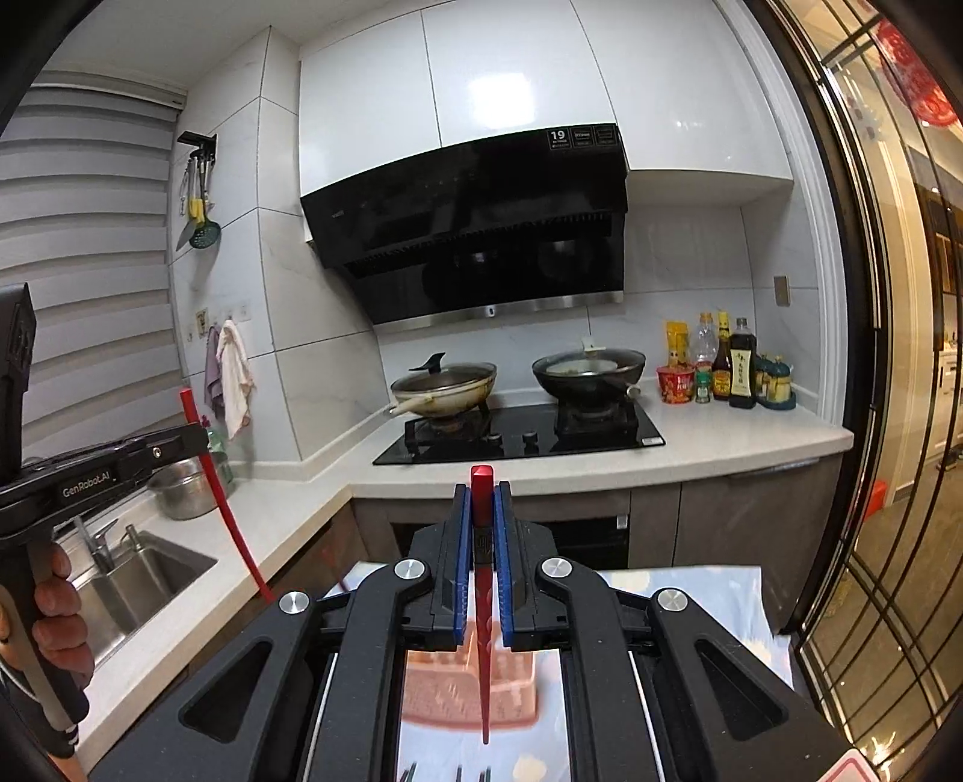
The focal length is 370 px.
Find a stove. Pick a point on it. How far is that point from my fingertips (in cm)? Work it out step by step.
Where the fingertips would meet: pixel (486, 507), depth ≈ 12.9 cm
Stove: pixel (549, 432), depth ≈ 101.1 cm
Forward = object depth - fingertip depth = 101.1 - 12.9 = 88.2 cm
Right of the fingertips ≈ 17.9 cm
Down from the fingertips ≈ 4.0 cm
Distance = √(forward² + right² + down²) = √(88.2² + 17.9² + 4.0²) = 90.1 cm
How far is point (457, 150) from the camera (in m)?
0.775
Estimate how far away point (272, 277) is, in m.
0.828
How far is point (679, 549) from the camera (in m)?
0.772
